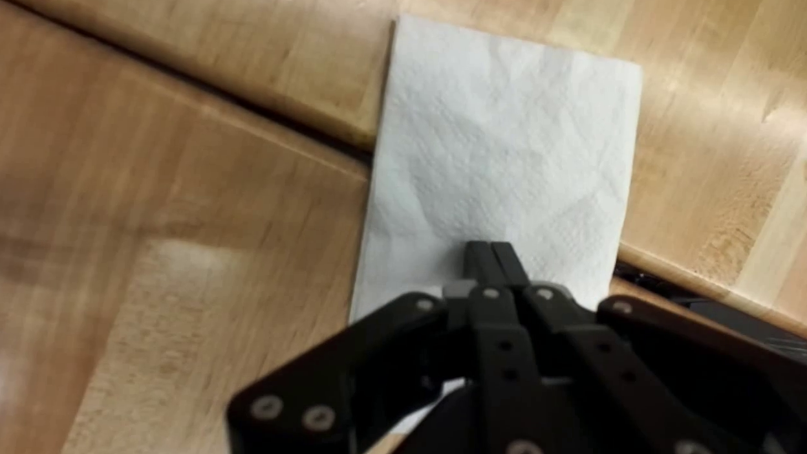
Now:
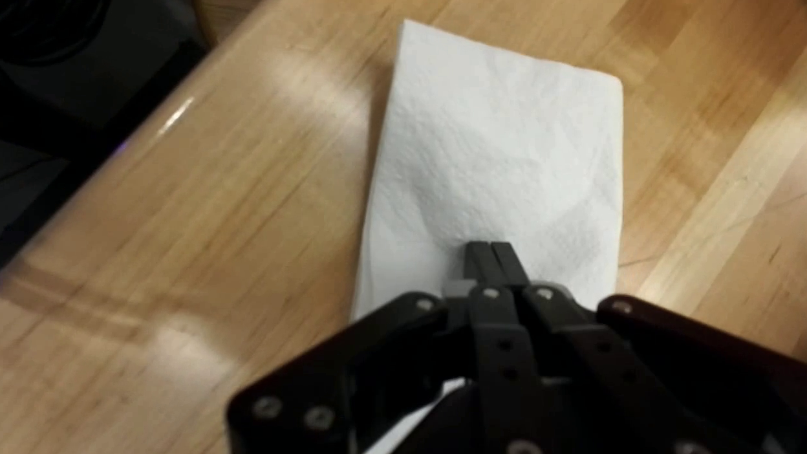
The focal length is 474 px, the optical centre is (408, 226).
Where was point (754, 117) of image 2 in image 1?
out of view
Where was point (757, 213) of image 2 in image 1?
out of view
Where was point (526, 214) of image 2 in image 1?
moved
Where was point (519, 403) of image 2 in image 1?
on the gripper
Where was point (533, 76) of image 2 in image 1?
moved
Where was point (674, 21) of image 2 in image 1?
out of view
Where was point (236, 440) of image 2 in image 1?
on the gripper
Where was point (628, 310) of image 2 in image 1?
on the gripper
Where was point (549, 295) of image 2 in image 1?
on the gripper
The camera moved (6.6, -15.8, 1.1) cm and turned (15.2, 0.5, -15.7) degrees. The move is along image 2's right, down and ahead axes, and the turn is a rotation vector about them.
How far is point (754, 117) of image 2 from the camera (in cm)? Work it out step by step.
Same point in image 1: out of view, so can't triangulate
Estimated depth ~ 20.5 cm
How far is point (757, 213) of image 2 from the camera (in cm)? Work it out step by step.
Same point in image 1: out of view, so can't triangulate
Estimated depth ~ 20.5 cm
